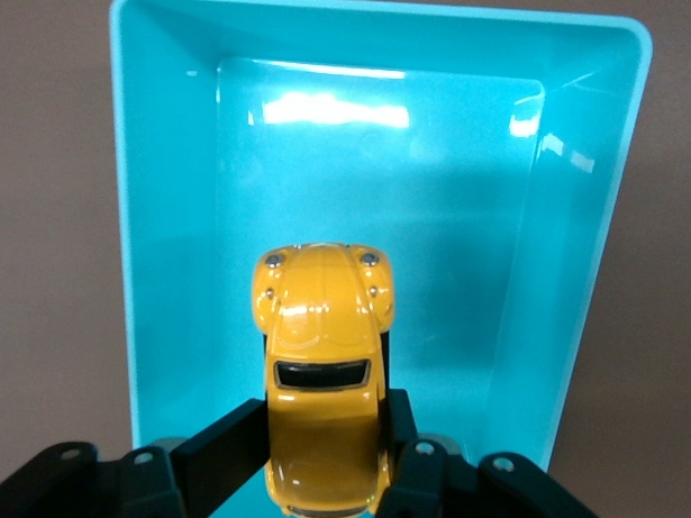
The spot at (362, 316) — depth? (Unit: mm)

139

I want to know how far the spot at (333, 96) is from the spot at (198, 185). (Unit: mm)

110

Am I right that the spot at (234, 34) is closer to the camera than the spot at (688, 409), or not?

yes

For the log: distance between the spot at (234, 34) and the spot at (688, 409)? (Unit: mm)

412

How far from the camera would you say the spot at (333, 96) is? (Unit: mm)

298

